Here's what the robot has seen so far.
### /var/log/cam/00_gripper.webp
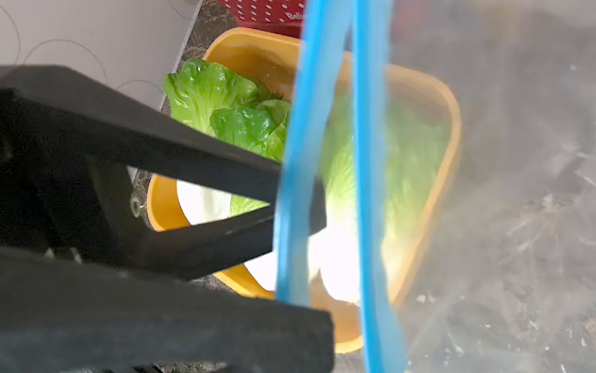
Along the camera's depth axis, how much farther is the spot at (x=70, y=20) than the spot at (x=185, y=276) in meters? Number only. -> 0.522
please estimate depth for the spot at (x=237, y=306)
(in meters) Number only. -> 0.077
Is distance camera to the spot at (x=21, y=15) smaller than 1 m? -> Yep.
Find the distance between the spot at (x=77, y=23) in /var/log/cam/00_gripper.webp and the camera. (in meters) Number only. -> 0.665
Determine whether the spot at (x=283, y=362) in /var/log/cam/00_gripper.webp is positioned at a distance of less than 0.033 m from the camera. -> Nope.
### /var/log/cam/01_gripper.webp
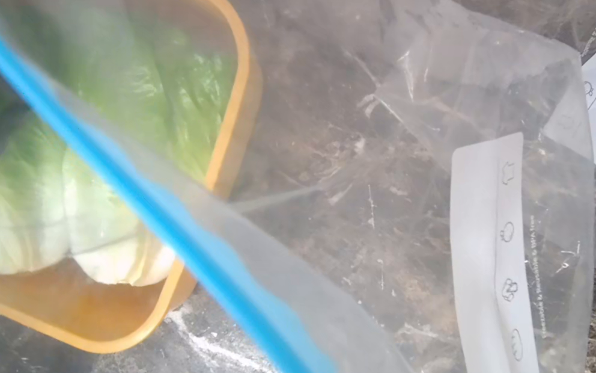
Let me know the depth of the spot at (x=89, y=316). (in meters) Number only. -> 0.322
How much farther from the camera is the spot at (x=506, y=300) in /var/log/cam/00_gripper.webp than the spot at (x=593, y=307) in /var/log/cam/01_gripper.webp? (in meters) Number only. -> 0.052
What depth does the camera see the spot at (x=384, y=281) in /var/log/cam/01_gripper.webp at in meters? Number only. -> 0.323
